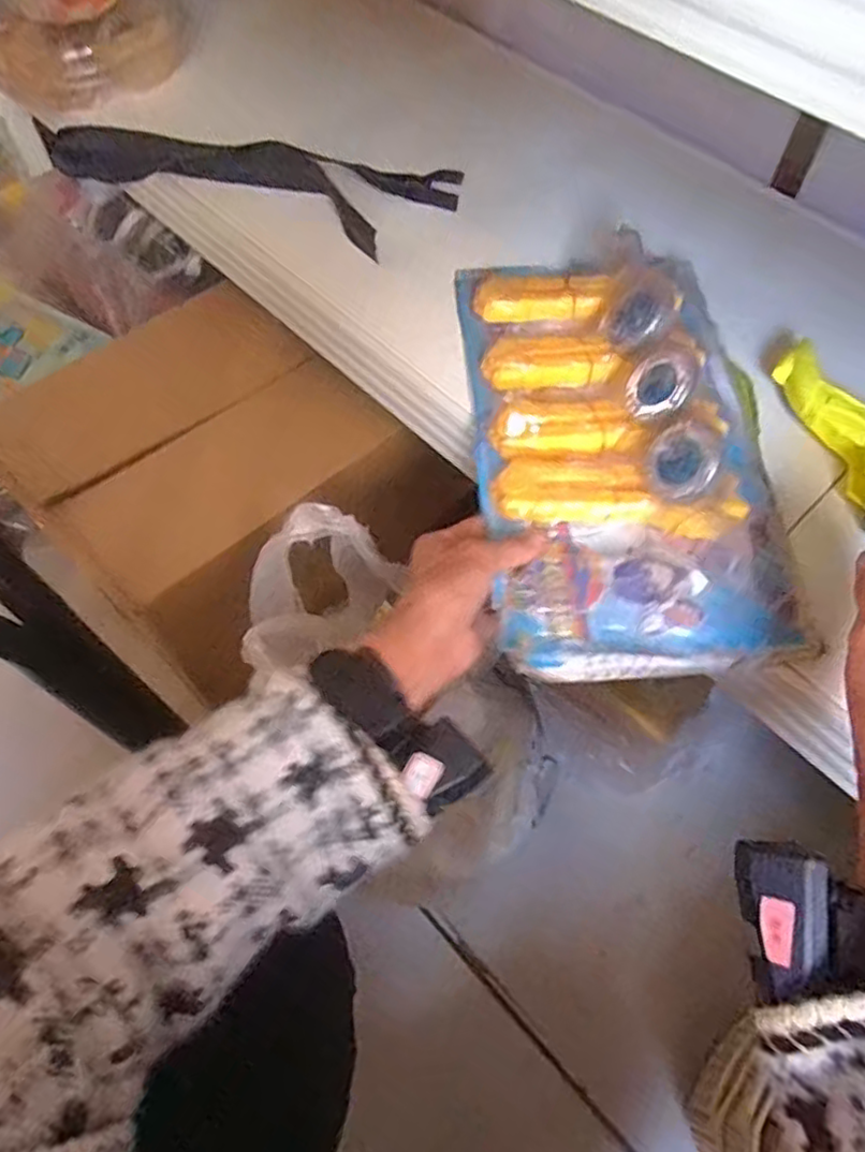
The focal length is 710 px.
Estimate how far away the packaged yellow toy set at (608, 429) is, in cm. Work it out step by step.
Endpoints: (622, 228), (697, 675)
Real size ≈ 28.7 cm
Size in pixels = √((697 − 622)² + (675 − 228)²) = 453 px
Distance from the camera = focal length × real size ÷ size in pixels = 710 × 28.7 ÷ 453 = 45.0 cm
